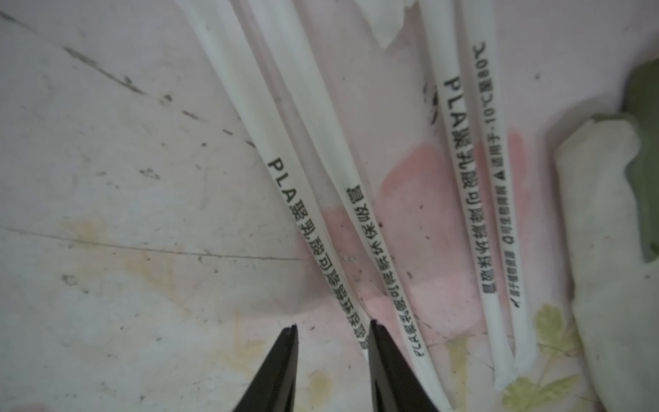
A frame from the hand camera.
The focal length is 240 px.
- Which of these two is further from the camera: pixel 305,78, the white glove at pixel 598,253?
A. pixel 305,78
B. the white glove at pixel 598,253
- B. the white glove at pixel 598,253
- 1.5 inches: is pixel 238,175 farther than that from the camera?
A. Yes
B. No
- A. Yes
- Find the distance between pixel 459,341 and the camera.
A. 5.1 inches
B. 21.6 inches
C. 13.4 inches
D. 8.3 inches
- A. 5.1 inches
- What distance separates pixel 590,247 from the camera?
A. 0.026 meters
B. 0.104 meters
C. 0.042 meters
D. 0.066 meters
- B. 0.104 meters
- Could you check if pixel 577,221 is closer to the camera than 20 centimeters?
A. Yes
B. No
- A. Yes
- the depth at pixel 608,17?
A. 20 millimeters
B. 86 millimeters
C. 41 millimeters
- B. 86 millimeters
